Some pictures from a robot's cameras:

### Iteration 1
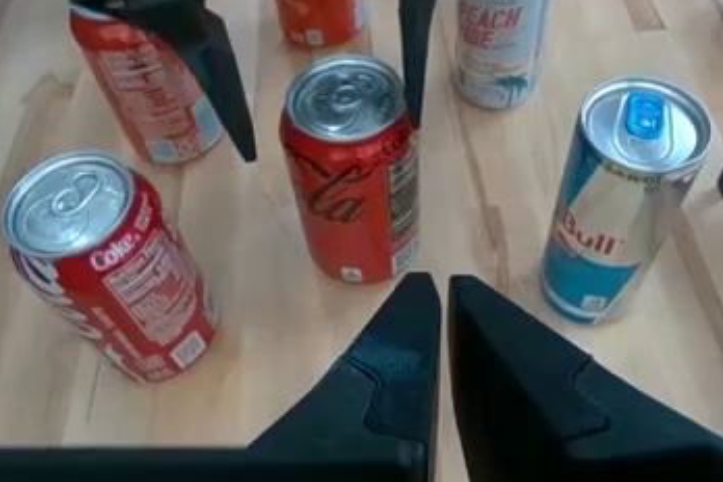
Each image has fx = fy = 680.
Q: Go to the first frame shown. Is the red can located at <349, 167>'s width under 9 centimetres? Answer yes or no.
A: Yes.

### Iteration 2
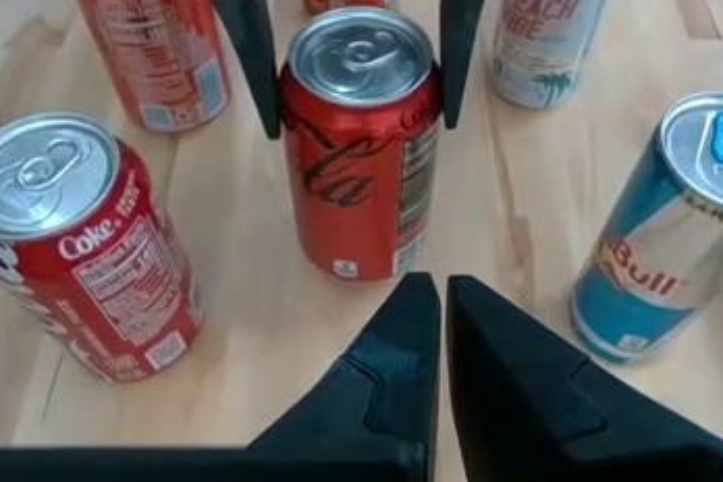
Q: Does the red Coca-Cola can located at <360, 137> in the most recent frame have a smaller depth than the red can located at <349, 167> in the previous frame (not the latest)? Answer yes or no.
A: Yes.
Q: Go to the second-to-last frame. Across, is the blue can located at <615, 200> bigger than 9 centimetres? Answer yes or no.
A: No.
